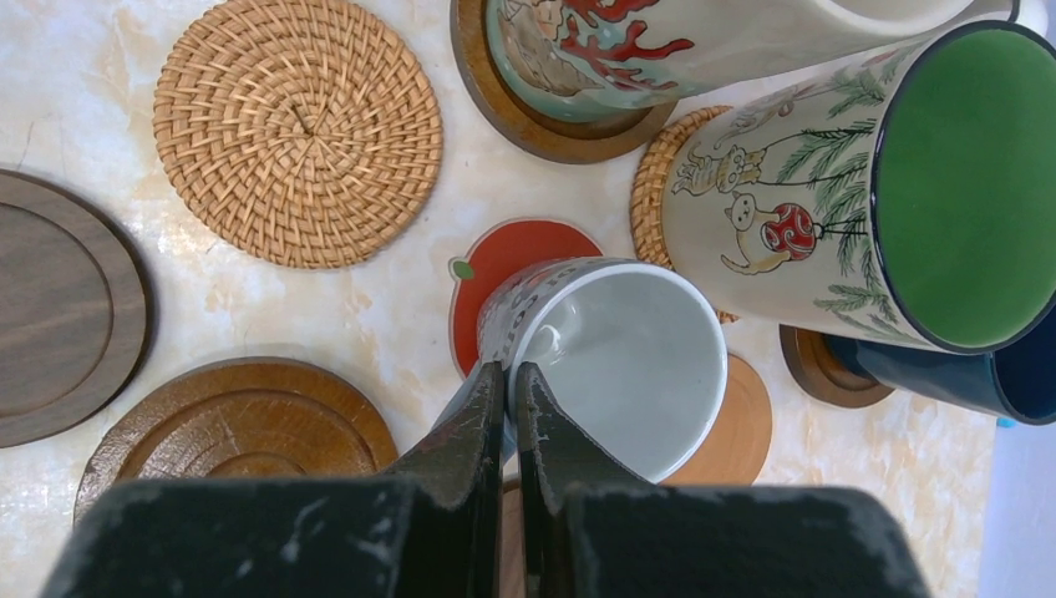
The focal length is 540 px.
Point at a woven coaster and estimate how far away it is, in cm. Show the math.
Location: (298, 136)
Endpoints: (155, 133), (441, 133)
Size in pixels = 441 - 155 = 286 px
Actual size: about 9.9 cm
Depth = focal length * actual size / size in pixels = 540 * 9.9 / 286 = 18.7 cm
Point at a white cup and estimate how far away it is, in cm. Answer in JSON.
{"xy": [607, 318], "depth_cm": 19.5}
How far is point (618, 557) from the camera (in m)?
0.031
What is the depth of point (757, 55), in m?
0.122
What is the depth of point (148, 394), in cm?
19.3
